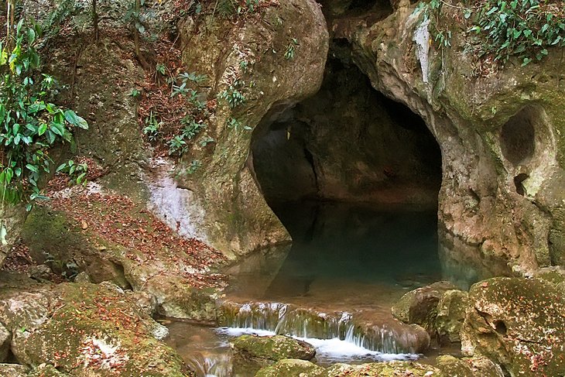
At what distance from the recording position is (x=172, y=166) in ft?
39.3

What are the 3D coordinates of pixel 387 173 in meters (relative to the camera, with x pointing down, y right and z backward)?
(-0.61, 4.15, -21.66)

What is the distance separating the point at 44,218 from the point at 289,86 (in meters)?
6.38

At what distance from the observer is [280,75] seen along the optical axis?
12.9 meters

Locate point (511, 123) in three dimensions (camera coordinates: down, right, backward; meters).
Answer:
(-1.44, 5.10, -12.16)

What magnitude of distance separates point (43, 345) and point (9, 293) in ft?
3.83

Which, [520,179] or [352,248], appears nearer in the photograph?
[520,179]

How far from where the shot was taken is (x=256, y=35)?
12.5m

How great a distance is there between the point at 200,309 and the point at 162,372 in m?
2.67

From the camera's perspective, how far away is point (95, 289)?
792 cm

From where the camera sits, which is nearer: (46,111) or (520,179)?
(46,111)

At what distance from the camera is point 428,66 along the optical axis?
43.4 ft

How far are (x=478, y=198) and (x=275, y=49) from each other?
6.34 metres

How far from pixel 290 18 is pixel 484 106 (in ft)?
16.5

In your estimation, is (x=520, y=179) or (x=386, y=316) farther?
(x=520, y=179)

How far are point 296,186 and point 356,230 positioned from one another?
6.62 metres

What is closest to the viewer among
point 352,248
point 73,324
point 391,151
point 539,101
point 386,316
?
point 73,324

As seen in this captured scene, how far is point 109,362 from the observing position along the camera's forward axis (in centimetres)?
629

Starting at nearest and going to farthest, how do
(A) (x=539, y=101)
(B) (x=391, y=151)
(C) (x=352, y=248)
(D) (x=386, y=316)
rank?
(D) (x=386, y=316)
(A) (x=539, y=101)
(C) (x=352, y=248)
(B) (x=391, y=151)

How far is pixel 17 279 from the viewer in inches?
308

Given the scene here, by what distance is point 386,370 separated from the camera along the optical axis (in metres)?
5.80

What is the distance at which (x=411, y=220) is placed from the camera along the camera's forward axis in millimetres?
18391

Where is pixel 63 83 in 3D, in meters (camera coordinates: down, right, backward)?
(-2.26, -4.70, -11.77)
